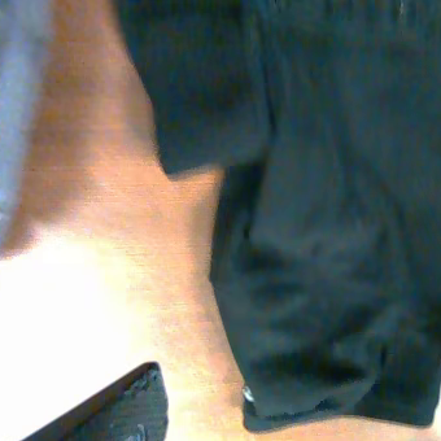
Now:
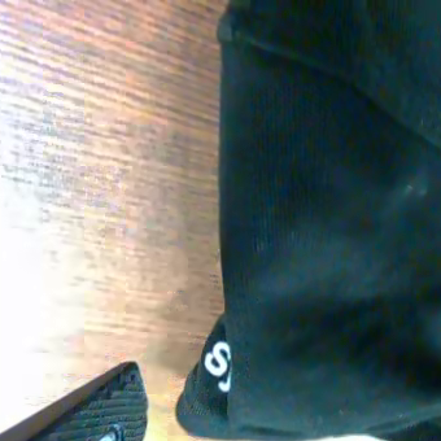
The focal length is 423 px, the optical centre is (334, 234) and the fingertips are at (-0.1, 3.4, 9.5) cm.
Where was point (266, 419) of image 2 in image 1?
[270, 411]
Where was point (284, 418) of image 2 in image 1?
[276, 408]
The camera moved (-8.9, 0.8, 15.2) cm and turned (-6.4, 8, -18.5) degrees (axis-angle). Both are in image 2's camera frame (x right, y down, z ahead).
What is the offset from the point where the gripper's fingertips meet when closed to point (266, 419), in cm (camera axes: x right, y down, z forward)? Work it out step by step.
In image 1: (270, 411)
Lens distortion: small
With the camera's turn undone = (270, 411) rotated by (6.4, -8, 18.5) degrees = (166, 326)
Parallax in x = 166 − 266 = -100 px
Pixels from centre = 166 − 334 = -168 px
Depth = (focal length × move right − pixels from centre × move ahead) ÷ parallax = (423 × (-8.9) − (-168) × 15.2) ÷ (-100) = (-3764.7 − (-2553.6)) ÷ (-100) = -1211.1 ÷ (-100) = 12.1 cm
Right of the camera = (x − centre x) × depth ÷ focal length = (266 − 334) × 12.1 ÷ 423 = -1.9 cm
Down from the camera = (y − centre y) × depth ÷ focal length = (419 − 234) × 12.1 ÷ 423 = 5.3 cm
From the fingertips = (right, down, depth) − fingertips = (-1.9, 5.3, 12.1) − (-0.1, 3.4, 9.5) = (-1.8, 1.9, 2.6) cm
Is that point where the fingertips would close? no
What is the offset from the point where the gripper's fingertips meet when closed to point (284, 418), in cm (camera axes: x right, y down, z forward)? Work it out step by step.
In image 1: (276, 408)
Lens distortion: small
With the camera's turn undone = (276, 408) rotated by (6.4, -8, 18.5) degrees = (173, 325)
Parallax in x = 173 − 284 = -111 px
Pixels from centre = 173 − 334 = -161 px
Depth = (focal length × move right − pixels from centre × move ahead) ÷ parallax = (423 × (-8.9) − (-161) × 15.2) ÷ (-111) = (-3764.7 − (-2447.2)) ÷ (-111) = -1317.5 ÷ (-111) = 11.9 cm
Right of the camera = (x − centre x) × depth ÷ focal length = (284 − 334) × 11.9 ÷ 423 = -1.4 cm
Down from the camera = (y − centre y) × depth ÷ focal length = (418 − 234) × 11.9 ÷ 423 = 5.2 cm
From the fingertips = (right, down, depth) − fingertips = (-1.4, 5.2, 11.9) − (-0.1, 3.4, 9.5) = (-1.3, 1.8, 2.4) cm
Is that point where the fingertips would close? no
